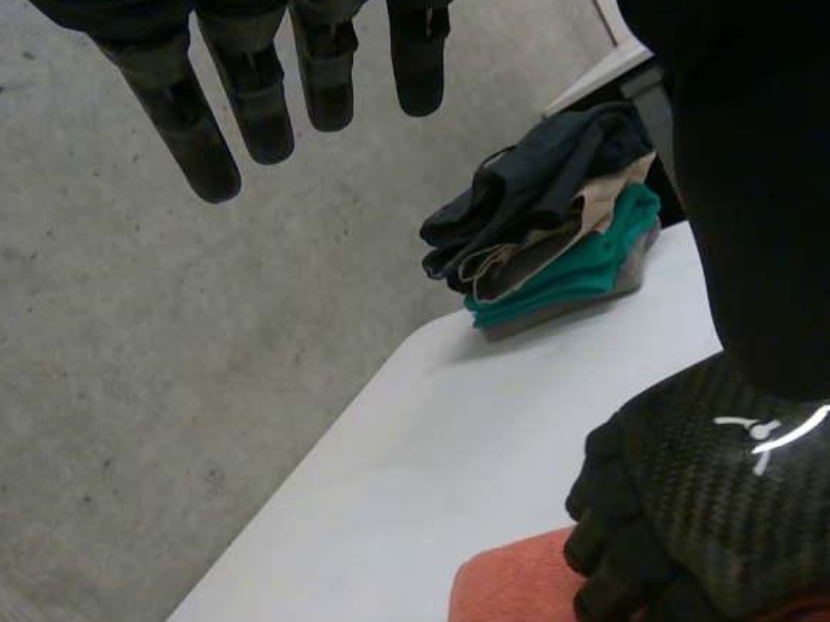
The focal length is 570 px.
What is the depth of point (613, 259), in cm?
58.3
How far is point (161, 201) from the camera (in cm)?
72.8
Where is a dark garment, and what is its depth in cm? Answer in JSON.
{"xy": [521, 191], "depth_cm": 56.9}
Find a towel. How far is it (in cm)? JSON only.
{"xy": [514, 589], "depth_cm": 28.7}
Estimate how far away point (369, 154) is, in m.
1.051
